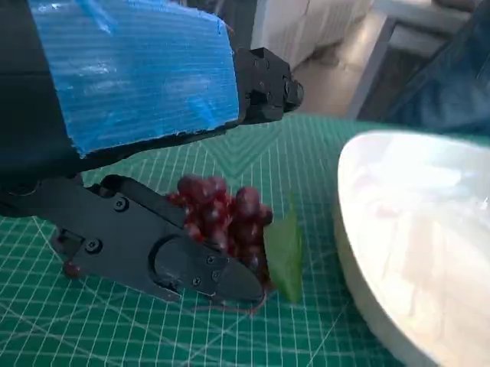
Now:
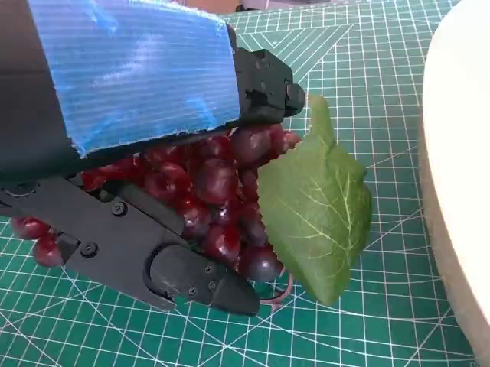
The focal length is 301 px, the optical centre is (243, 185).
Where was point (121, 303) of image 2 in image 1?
[141, 305]
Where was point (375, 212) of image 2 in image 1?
[307, 250]
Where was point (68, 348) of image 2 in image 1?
[99, 342]
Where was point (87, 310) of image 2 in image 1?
[112, 315]
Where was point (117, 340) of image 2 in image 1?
[142, 334]
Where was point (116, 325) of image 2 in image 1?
[140, 323]
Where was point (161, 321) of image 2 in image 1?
[176, 319]
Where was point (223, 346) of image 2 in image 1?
[223, 332]
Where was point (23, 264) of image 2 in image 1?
[40, 280]
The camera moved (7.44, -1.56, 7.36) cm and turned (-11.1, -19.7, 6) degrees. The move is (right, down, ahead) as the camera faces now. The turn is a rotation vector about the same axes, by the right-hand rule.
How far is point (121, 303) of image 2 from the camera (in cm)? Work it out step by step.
In image 1: (141, 305)
Lens distortion: small
With the camera's turn undone = (141, 305) rotated by (11.1, 19.7, -6) degrees = (260, 241)
Disparity in x = 260 − 121 = 139 px
Pixels from centre = 260 − 243 = 17 px
Depth = (focal length × move right − pixels from centre × move ahead) / disparity = (301 × 7.44 − 17 × 7.36) / 139 = (2239.44 − 125.12) / 139 = 2114.32 / 139 = 15.2 cm
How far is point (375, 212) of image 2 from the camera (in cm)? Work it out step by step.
In image 1: (307, 250)
Lens distortion: small
With the camera's turn undone = (307, 250) rotated by (11.1, 19.7, -6) degrees = (431, 182)
Disparity in x = 431 − 375 = 56 px
Pixels from centre = 431 − 243 = 188 px
Depth = (focal length × move right − pixels from centre × move ahead) / disparity = (301 × 7.44 − 188 × 7.36) / 56 = (2239.44 − 1383.68) / 56 = 855.76 / 56 = 15.3 cm
